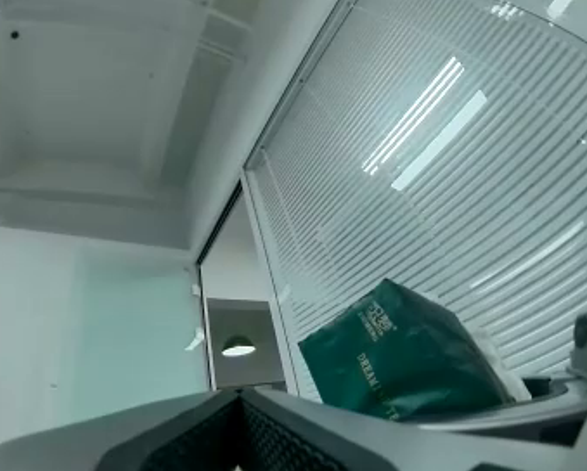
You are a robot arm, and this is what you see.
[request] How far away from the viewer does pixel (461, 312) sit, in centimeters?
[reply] 48 cm
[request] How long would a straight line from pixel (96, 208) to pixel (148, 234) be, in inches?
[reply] 21 in
